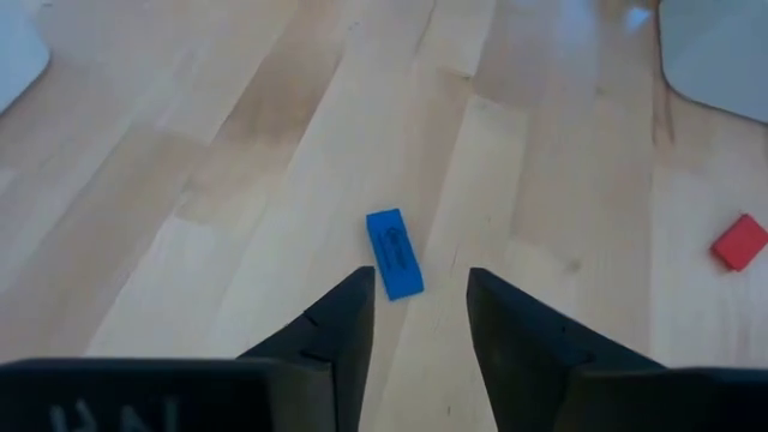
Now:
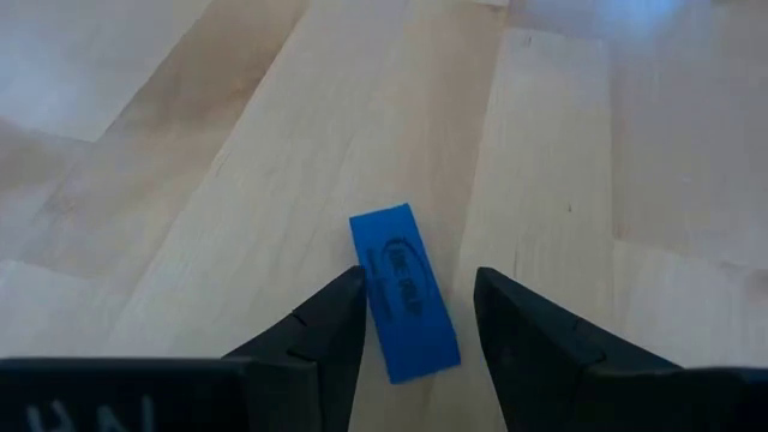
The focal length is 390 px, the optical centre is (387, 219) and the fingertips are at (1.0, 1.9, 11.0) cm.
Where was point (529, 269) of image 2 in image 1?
[463, 253]
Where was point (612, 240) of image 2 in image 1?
[507, 241]
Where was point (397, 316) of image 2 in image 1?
[395, 270]
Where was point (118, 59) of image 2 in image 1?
[213, 80]
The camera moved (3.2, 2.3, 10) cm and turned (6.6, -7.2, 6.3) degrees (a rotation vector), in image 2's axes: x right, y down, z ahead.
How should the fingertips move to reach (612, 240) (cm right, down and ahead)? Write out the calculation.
Same point in image 1: (507, 241)
Lens distortion: small
Corrected for the turn = (507, 241) rotated by (-6.6, 7.2, -6.3) degrees = (569, 272)
Disparity in x = 569 - 612 = -43 px
Pixels from centre = 569 - 387 = 182 px
Depth = (focal length * move right - pixels from centre * move ahead) / disparity = (390 * 3.2 - 182 * 10) / (-43) = (1248 - 1820) / (-43) = -572 / (-43) = 13.3 cm
Right of the camera = (x - centre x) * depth / focal length = (612 - 387) * 13.3 / 390 = 7.7 cm
Down from the camera = (y - centre y) * depth / focal length = (240 - 219) * 13.3 / 390 = 0.7 cm
Offset = (right, down, depth) - fingertips = (7.7, 0.7, 13.3) - (1.0, 1.9, 11.0) = (6.7, -1.2, 2.3) cm
Between the fingers? no
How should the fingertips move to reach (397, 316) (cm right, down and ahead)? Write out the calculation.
Same point in image 1: (395, 270)
Lens distortion: small
Corrected for the turn = (395, 270) rotated by (-6.6, 7.2, -6.3) degrees = (453, 313)
Disparity in x = 453 - 397 = 56 px
Pixels from centre = 453 - 387 = 66 px
Depth = (focal length * move right - pixels from centre * move ahead) / disparity = (390 * 3.2 - 66 * 10) / 56 = (1248 - 660) / 56 = 588 / 56 = 10.5 cm
Right of the camera = (x - centre x) * depth / focal length = (397 - 387) * 10.5 / 390 = 0.3 cm
Down from the camera = (y - centre y) * depth / focal length = (316 - 219) * 10.5 / 390 = 2.6 cm
Offset = (right, down, depth) - fingertips = (0.3, 2.6, 10.5) - (1.0, 1.9, 11.0) = (-0.7, 0.7, -0.5) cm
Between the fingers? yes
